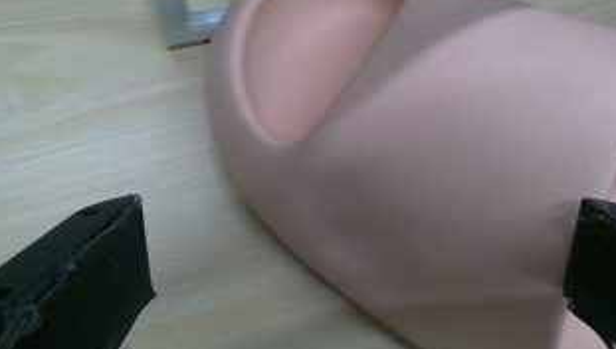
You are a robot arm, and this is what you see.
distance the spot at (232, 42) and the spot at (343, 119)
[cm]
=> approx. 5.2 cm
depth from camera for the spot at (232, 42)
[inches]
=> approx. 5.9 in
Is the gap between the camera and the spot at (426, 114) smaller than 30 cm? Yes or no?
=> yes
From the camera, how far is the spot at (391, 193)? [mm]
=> approx. 120 mm
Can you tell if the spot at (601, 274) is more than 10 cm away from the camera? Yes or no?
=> no
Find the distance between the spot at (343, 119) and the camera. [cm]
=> approx. 12.5 cm
